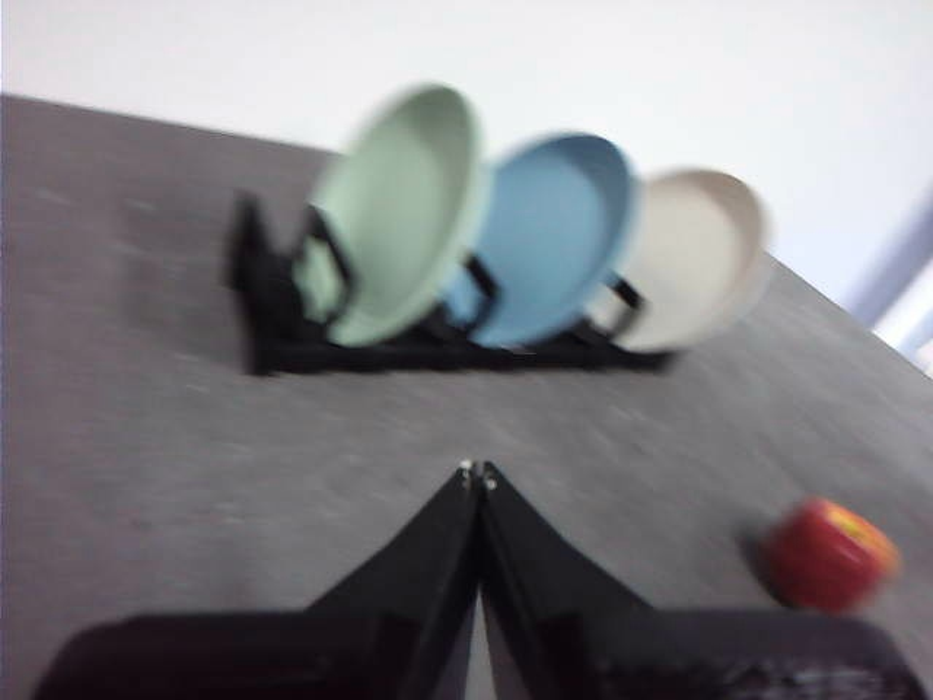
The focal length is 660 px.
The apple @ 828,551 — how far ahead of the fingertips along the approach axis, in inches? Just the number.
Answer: 9.1
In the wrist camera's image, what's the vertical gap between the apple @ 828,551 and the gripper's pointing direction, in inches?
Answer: 7.6 down
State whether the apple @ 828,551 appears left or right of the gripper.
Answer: right
